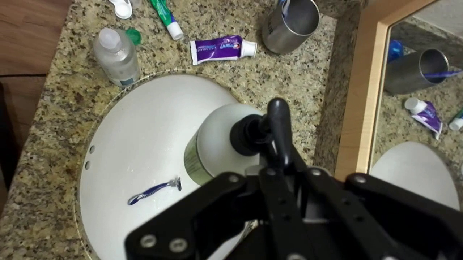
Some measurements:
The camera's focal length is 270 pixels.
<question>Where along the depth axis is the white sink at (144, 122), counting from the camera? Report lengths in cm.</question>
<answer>approximately 52.0 cm</answer>
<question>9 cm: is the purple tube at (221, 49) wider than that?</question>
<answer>no</answer>
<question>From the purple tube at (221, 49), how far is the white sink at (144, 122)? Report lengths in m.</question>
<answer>approximately 0.209 m</answer>
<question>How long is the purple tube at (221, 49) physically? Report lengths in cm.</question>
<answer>approximately 13.4 cm</answer>
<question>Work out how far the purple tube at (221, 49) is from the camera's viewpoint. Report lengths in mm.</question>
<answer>approximately 527 mm</answer>
